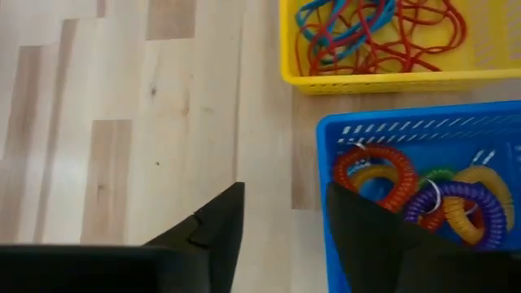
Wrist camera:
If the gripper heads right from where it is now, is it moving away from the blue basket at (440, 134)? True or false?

False.

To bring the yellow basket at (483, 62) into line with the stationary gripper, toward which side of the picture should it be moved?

left

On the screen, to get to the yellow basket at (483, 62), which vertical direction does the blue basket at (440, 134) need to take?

up

